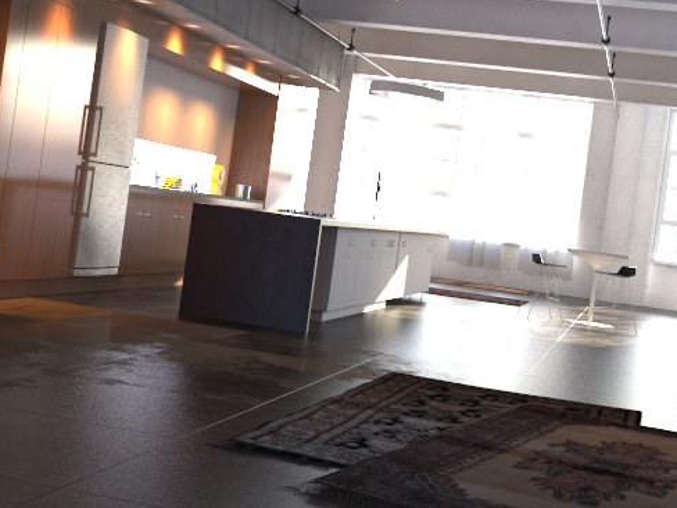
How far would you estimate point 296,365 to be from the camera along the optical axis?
26.8ft

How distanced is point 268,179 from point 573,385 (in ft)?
25.6

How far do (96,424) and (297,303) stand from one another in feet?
16.4

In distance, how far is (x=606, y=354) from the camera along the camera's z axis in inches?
471

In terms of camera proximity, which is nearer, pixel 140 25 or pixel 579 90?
pixel 140 25

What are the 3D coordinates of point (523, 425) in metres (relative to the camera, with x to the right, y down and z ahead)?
(1.01, 0.93, 6.71)

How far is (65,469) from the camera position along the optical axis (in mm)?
4489

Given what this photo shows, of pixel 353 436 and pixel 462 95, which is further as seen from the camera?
pixel 462 95

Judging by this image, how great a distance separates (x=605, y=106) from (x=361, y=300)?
38.9 feet

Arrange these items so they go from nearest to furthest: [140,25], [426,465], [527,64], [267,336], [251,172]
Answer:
[426,465], [267,336], [140,25], [251,172], [527,64]

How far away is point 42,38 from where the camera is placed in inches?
386

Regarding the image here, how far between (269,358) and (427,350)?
221 centimetres

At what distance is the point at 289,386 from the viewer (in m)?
7.20

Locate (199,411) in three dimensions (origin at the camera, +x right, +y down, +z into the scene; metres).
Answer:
(-0.67, 0.76, 6.01)

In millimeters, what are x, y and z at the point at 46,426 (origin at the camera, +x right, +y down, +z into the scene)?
(-1219, 720, 5193)

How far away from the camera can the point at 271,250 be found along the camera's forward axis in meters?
10.4

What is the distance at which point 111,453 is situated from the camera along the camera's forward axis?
15.9ft

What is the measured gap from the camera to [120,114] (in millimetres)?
11274

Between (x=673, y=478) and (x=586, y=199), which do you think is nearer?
(x=673, y=478)

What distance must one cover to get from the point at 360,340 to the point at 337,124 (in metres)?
11.6

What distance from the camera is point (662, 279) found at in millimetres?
23061

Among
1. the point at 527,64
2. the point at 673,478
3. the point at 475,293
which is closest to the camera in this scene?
the point at 673,478

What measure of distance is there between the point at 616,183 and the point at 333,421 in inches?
699
